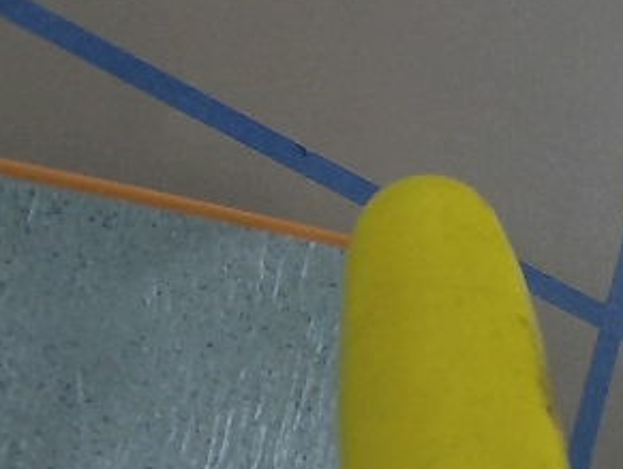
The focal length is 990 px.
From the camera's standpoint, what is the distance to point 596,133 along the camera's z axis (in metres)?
0.397

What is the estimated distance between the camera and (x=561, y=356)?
0.361 meters

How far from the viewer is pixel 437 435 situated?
0.476 ft

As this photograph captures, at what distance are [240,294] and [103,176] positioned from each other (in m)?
0.083

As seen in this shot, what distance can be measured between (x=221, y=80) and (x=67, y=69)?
0.050 metres

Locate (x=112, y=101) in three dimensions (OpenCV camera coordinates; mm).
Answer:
(-64, -43, 337)

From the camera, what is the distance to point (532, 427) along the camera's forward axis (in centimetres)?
14.9

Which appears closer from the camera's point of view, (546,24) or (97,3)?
(97,3)

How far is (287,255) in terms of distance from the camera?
27.3cm

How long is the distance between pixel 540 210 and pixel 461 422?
0.243m

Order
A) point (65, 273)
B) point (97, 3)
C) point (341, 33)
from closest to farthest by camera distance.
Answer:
point (65, 273)
point (97, 3)
point (341, 33)

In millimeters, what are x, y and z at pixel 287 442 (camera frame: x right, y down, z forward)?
(-6, 56, 265)

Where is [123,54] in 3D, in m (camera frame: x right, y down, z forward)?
(-0.062, -0.059, 0.343)

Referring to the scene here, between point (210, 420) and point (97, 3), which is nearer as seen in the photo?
point (210, 420)

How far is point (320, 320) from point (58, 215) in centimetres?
7.2

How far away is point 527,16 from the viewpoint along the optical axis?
403 millimetres

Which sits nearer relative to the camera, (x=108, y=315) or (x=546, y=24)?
(x=108, y=315)

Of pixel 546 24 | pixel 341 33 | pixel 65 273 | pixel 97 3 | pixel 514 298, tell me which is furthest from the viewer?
pixel 546 24

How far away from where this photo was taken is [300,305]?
27.1cm

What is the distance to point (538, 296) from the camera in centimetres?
36.5

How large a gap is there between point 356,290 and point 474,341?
2.8 centimetres

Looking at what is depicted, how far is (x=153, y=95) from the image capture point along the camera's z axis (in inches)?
13.45

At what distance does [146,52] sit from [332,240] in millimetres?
112
